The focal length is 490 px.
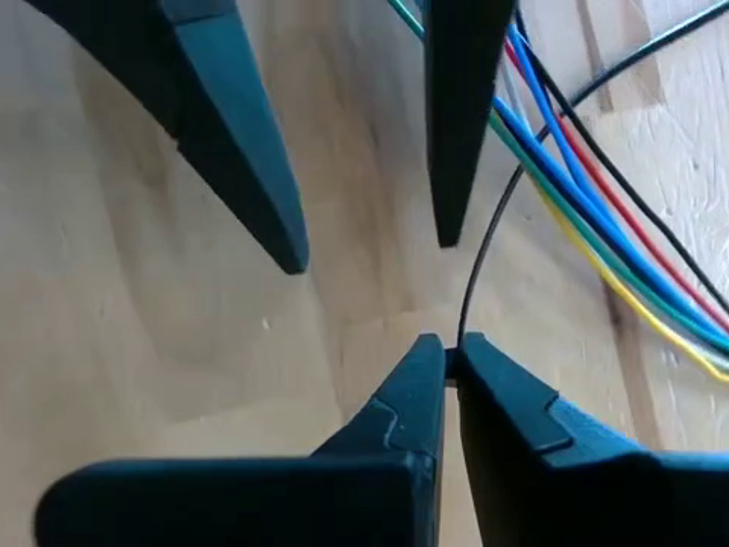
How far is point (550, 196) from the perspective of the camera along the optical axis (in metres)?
0.150

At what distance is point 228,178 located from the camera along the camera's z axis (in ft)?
0.316

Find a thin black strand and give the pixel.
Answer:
[486,245]

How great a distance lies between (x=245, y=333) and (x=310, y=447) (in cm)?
3.5

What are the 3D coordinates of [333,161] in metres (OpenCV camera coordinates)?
(-0.008, -0.031, 0.139)

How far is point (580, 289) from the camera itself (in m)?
0.152

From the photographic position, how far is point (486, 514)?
77mm

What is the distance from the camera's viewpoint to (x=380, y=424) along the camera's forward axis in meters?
0.064

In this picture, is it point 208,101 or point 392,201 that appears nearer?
point 208,101

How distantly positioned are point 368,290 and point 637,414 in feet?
0.326

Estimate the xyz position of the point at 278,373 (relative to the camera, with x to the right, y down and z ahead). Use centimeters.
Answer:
(-2.2, 2.6, 13.2)

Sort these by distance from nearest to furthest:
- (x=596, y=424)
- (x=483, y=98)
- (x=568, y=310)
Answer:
1. (x=596, y=424)
2. (x=483, y=98)
3. (x=568, y=310)

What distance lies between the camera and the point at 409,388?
75 mm

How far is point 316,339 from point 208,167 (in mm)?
57

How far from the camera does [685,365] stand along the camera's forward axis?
159mm

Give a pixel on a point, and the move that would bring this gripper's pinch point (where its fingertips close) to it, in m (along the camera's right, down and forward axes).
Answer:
(463,307), offset (0.009, -0.009, 0.036)

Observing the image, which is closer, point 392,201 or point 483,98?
point 483,98

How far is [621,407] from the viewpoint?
0.153 metres

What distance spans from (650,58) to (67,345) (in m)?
0.197
